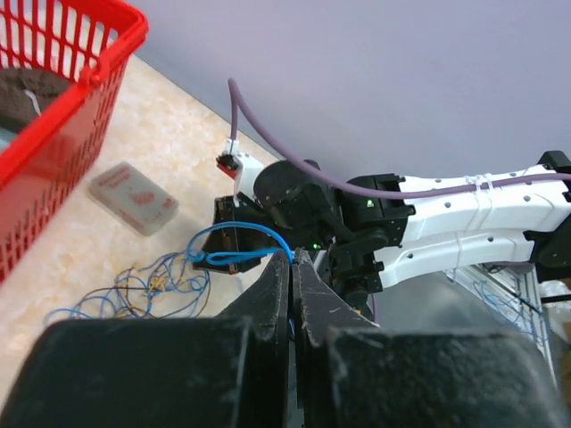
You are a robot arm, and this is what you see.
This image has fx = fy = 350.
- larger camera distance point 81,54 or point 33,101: point 81,54
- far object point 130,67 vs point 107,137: point 130,67
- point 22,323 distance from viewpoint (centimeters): 39
